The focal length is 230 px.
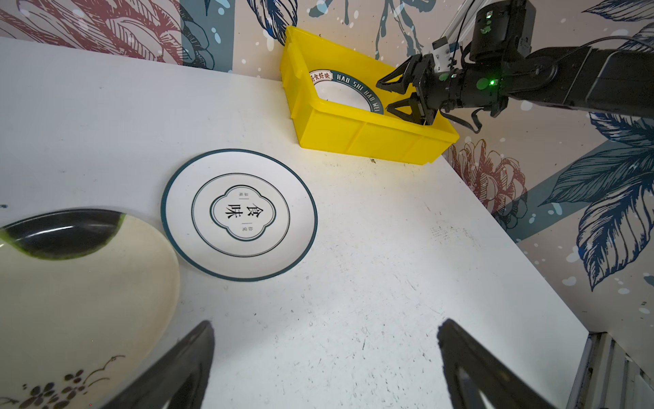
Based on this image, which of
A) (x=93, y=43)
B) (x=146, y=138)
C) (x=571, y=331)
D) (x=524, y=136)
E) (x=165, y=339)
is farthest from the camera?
(x=524, y=136)

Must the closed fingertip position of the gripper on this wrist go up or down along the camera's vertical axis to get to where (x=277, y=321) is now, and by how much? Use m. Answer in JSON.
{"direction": "down", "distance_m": 0.069}

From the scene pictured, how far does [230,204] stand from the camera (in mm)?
297

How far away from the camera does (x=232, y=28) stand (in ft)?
1.394

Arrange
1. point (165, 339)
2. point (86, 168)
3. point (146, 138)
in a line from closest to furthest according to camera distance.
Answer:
1. point (165, 339)
2. point (86, 168)
3. point (146, 138)

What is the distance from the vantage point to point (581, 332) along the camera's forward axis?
45.5 centimetres

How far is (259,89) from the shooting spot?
47.1 cm

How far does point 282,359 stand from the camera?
0.224 meters

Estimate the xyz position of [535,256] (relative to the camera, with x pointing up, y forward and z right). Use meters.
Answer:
(-0.133, 0.569, 0.522)

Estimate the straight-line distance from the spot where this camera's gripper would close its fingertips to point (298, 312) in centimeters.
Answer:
17.7

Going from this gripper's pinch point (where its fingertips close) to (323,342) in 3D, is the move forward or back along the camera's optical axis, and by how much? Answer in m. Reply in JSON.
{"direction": "forward", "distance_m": 0.155}

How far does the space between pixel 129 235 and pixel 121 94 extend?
0.219m

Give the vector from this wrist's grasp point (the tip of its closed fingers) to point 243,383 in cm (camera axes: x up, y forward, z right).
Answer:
(-10.1, 10.9, -7.2)

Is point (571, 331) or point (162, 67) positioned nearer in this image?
point (162, 67)

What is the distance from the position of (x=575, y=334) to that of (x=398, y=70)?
1.915ft

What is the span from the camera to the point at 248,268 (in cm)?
25.9

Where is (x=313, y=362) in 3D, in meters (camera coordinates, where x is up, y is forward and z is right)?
(-0.155, 0.233, -0.012)

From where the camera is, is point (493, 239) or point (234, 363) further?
point (493, 239)

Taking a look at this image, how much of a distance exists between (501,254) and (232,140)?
0.576m

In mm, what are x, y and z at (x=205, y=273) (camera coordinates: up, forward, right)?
(-73, 240, -125)

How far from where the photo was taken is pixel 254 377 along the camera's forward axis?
20.8cm

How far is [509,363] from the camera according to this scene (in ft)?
1.109

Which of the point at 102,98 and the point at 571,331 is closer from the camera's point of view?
the point at 102,98

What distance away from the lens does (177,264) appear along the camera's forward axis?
8.65 inches

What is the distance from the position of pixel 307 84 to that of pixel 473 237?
1.443 ft

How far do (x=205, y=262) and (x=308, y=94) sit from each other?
258mm

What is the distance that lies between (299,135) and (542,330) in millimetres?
540
